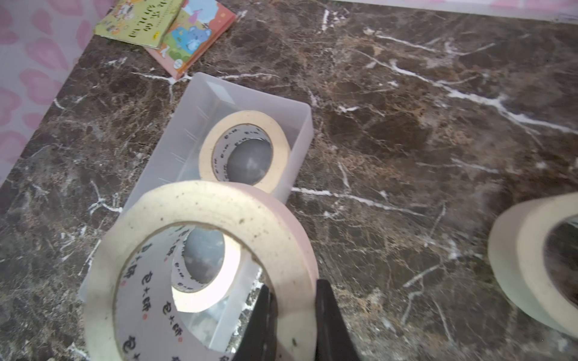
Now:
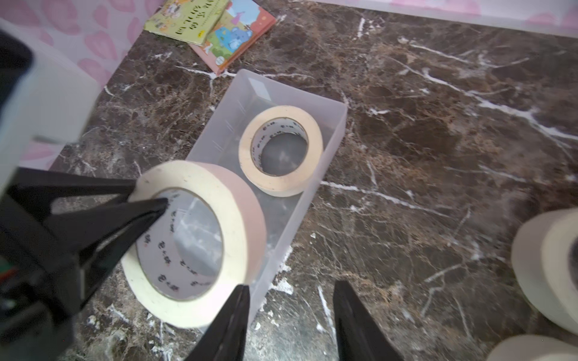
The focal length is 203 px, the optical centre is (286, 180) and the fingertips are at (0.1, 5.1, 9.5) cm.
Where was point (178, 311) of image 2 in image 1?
out of view
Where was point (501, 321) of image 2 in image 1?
[482, 321]
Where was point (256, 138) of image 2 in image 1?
[217, 148]
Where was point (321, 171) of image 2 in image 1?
[290, 178]
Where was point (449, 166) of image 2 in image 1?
[421, 162]
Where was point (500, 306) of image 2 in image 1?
[480, 306]
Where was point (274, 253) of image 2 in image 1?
[245, 270]
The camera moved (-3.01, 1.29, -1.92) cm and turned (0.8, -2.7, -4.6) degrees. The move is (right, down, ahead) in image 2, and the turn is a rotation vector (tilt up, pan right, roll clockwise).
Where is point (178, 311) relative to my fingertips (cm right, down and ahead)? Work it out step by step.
Match in image 1: out of view, so can't triangulate
Depth by eye ≈ 14.9 cm
Right of the camera ≈ -8.0 cm
Down from the camera ≈ 9.0 cm
Offset = (right, down, depth) − fingertips = (-8.0, 9.0, 14.9) − (0.1, 5.1, 9.5) = (-8.1, 3.9, 5.4) cm
Between the fingers? no
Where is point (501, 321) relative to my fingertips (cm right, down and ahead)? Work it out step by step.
Match in image 1: (482, 321)
Lens distortion: small
With the camera's turn undone = (482, 321) rotated by (-0.8, 2.7, 4.6) degrees = (491, 349)
Parallax in y = 349 − 321 = 28 px
Pixels from centre = 349 − 180 = 169 px
Depth = (focal length × move down − pixels from centre × move ahead) / parallax = (203 × 1.29 − 169 × (-1.92)) / 28 = (261.87 − (-324.48)) / 28 = 586.35 / 28 = 20.9 cm
Right of the camera ≈ 22.3 cm
Down from the camera ≈ 13.6 cm
Offset = (right, down, depth) − fingertips = (22.3, 13.6, 20.9) − (0.1, 5.1, 9.5) = (22.2, 8.5, 11.4) cm
Between the fingers? no
